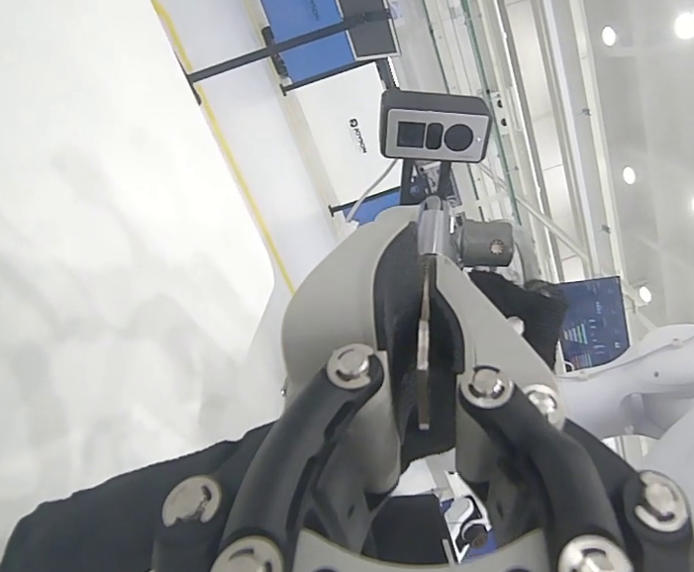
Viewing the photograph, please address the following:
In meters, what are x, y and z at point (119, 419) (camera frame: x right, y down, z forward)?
(-0.154, 0.090, 0.349)

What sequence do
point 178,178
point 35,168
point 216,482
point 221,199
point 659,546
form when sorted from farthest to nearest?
point 221,199 > point 178,178 > point 35,168 > point 216,482 > point 659,546

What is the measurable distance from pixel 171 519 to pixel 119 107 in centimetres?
48.0

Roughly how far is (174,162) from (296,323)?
0.494m

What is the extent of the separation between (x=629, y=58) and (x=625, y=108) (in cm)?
55.9

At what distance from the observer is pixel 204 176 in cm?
61.6

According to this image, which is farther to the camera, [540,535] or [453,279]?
[453,279]

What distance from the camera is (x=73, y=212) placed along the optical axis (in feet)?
1.212

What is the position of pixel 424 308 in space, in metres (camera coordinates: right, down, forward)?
(0.020, 0.006, 0.119)

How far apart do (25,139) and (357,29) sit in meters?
2.445

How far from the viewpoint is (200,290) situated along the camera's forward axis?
51.7cm

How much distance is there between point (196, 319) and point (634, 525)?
1.529 ft

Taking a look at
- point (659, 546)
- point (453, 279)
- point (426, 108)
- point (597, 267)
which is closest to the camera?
point (659, 546)

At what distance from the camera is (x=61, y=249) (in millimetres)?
346

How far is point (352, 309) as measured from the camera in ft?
0.350

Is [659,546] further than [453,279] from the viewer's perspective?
No

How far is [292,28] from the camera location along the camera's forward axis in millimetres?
4151

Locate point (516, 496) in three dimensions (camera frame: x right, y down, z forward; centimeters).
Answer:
(2.9, 3.7, 8.1)

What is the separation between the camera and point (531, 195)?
6321 mm

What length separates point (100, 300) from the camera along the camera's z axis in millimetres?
367

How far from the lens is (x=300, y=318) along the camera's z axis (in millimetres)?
110

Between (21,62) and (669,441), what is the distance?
60.0cm
